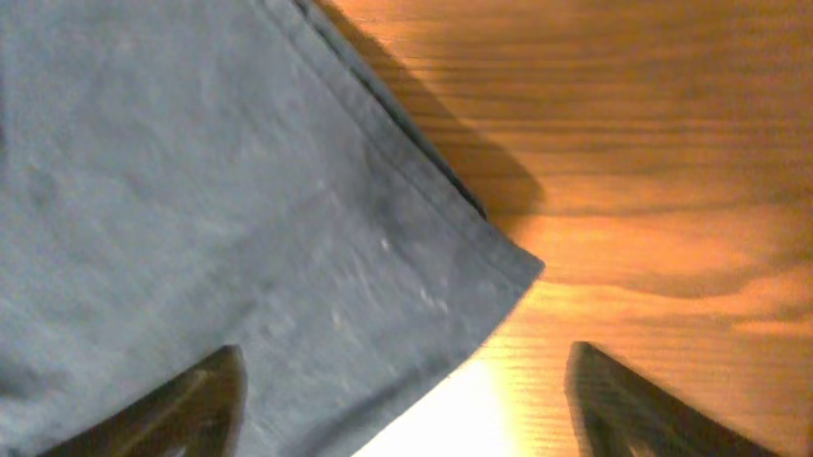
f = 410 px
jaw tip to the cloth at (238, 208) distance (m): 0.124
